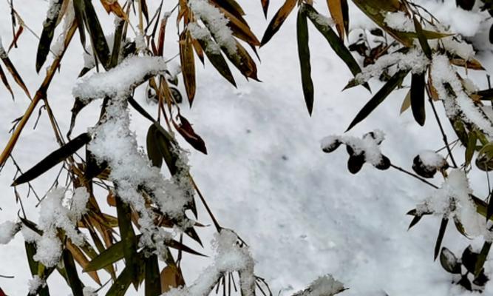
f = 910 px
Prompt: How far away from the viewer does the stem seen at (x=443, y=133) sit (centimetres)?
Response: 76.5 centimetres from the camera.

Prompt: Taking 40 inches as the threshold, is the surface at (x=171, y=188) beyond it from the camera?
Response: No.

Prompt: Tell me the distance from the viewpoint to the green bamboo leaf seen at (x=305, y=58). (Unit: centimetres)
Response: 70.5 centimetres or so.

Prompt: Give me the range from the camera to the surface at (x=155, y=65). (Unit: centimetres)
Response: 65.7 centimetres, roughly.

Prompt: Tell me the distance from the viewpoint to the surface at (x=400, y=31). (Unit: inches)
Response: 27.0 inches, roughly.

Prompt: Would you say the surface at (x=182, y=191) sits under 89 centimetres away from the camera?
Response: Yes.

